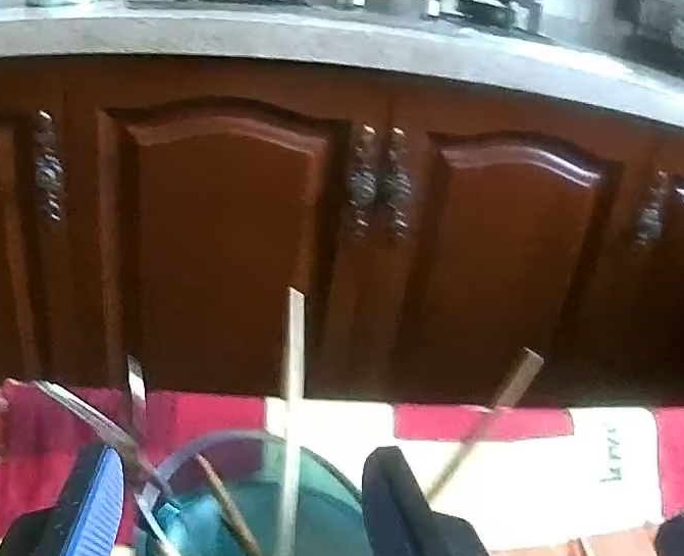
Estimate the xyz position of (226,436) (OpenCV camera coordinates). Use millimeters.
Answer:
(-55, 77, 296)

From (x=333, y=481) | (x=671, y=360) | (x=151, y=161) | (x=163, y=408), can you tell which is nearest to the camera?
(x=333, y=481)

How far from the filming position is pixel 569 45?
968 millimetres

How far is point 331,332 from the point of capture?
899mm

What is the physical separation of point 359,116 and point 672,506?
548 millimetres

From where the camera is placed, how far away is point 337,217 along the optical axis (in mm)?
815

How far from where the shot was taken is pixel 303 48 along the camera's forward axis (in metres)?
0.68

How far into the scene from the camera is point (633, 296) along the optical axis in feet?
3.06

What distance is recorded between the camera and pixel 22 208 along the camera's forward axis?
74.3 cm

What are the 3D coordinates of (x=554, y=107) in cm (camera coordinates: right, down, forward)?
(28.2, -22.1, 77.2)

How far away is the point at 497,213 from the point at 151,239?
1.525 ft

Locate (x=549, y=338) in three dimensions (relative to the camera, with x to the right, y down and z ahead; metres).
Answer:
(0.331, 0.090, 0.953)

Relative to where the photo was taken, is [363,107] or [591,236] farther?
[591,236]

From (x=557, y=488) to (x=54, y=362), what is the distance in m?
0.73

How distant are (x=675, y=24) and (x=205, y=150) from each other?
1.04 m

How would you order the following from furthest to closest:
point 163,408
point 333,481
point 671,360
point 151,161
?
point 671,360 > point 151,161 > point 163,408 > point 333,481

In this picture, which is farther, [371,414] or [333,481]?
[371,414]

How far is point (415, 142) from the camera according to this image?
2.544ft

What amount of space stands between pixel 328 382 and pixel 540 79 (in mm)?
530

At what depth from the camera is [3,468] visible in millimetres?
405

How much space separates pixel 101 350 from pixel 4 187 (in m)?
0.28

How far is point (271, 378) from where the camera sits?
927mm

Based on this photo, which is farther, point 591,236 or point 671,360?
point 671,360
